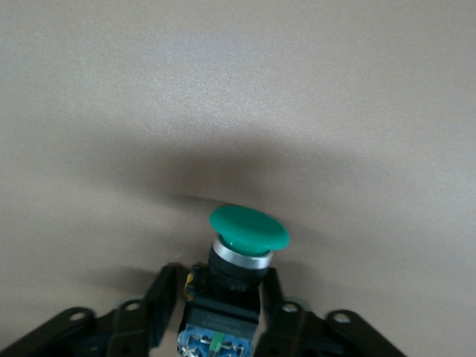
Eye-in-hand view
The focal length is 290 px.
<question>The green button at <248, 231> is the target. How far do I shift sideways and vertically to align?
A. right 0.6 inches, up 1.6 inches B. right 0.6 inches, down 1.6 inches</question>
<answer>A</answer>
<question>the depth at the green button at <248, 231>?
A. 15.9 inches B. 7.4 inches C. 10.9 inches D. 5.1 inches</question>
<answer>D</answer>
